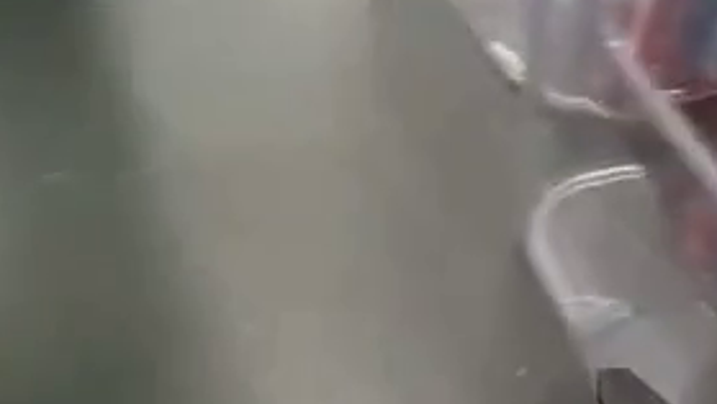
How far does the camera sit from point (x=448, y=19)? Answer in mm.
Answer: 271 millimetres.
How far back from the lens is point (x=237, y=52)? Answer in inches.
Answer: 10.1 inches.
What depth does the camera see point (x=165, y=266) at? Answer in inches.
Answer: 7.6 inches.
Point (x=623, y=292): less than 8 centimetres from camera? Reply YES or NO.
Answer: NO.
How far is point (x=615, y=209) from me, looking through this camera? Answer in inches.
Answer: 8.1 inches.
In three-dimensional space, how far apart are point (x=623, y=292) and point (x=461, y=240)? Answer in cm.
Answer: 4.1 centimetres.
